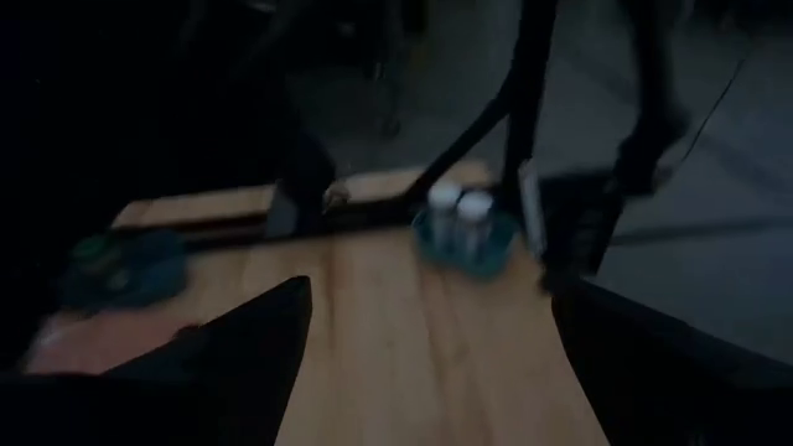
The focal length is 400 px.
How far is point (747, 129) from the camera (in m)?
2.72
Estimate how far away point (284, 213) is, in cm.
75.5
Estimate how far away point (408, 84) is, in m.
3.27
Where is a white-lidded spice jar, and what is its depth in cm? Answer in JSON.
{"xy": [444, 192], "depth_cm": 61.8}
